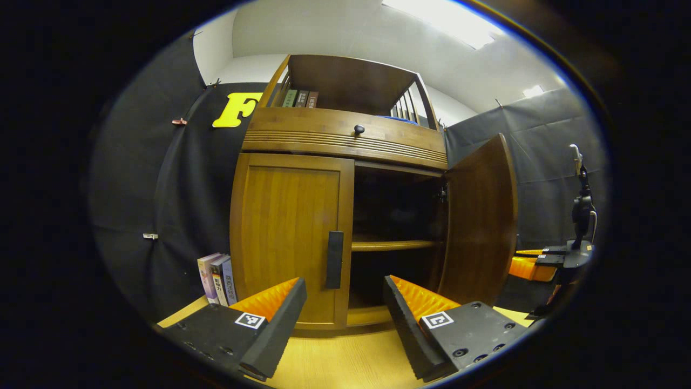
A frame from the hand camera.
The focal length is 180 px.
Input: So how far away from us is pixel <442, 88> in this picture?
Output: Its depth is about 72.9 in.
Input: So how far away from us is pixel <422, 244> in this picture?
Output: Its depth is about 16.6 in.
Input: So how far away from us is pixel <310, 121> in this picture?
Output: Its depth is about 15.4 in.
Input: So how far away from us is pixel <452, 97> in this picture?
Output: Its depth is about 77.5 in.
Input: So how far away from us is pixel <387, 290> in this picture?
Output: Its depth is about 4.9 in.
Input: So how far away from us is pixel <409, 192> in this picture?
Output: Its depth is about 25.4 in.
